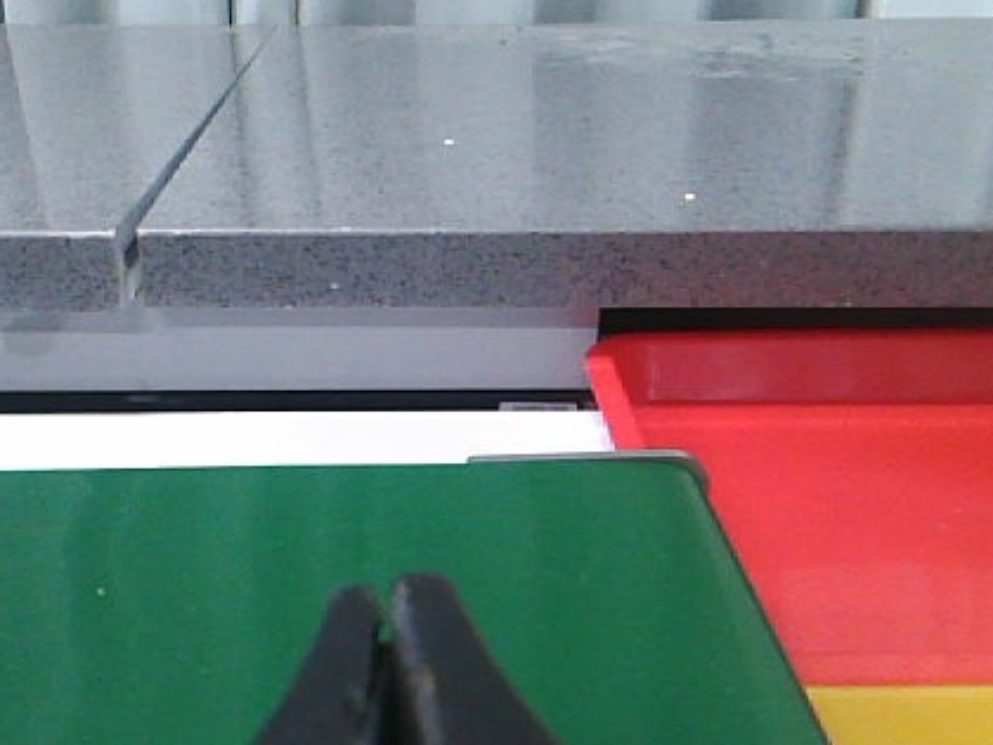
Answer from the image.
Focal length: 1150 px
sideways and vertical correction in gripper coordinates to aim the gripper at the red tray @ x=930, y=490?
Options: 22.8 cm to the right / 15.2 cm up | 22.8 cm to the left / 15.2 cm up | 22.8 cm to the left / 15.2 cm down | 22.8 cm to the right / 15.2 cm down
22.8 cm to the right / 15.2 cm down

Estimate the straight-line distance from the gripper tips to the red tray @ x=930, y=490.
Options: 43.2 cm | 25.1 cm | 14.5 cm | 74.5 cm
43.2 cm

